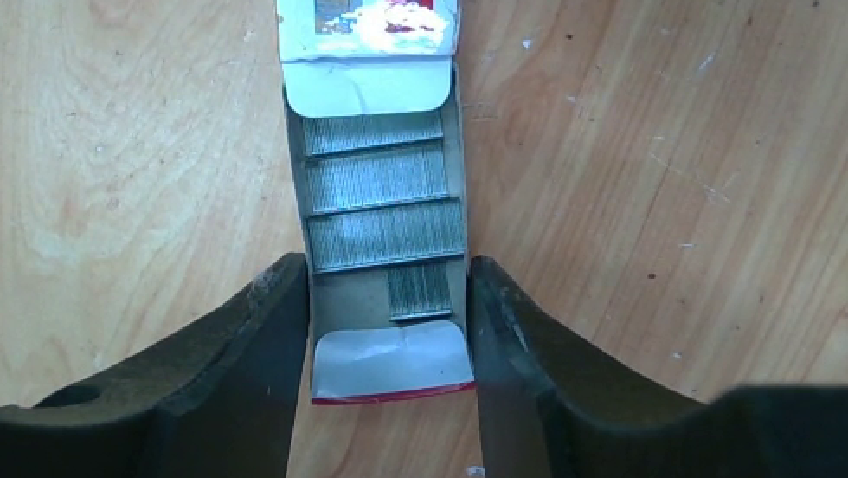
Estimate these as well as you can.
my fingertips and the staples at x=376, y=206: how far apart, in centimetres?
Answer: The fingertips are 1.5 centimetres from the staples at x=376, y=206.
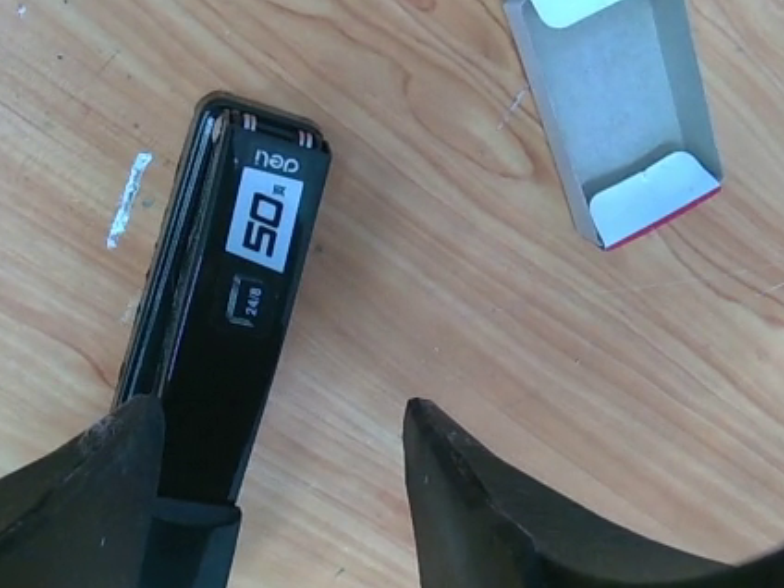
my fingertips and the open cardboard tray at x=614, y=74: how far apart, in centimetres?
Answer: The fingertips are 12.7 centimetres from the open cardboard tray at x=614, y=74.
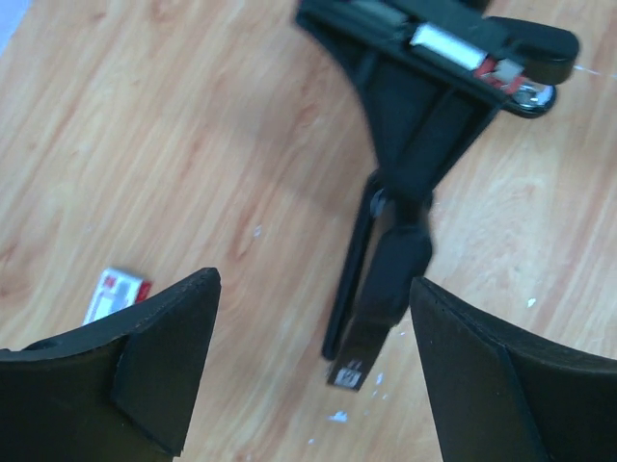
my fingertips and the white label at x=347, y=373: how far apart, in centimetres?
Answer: The fingertips are 11.6 centimetres from the white label at x=347, y=373.
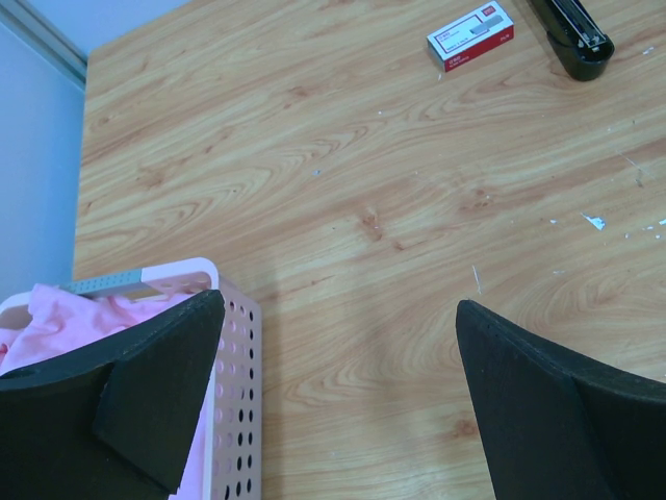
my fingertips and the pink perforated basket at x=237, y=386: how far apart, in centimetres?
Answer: The fingertips are 16.5 centimetres from the pink perforated basket at x=237, y=386.
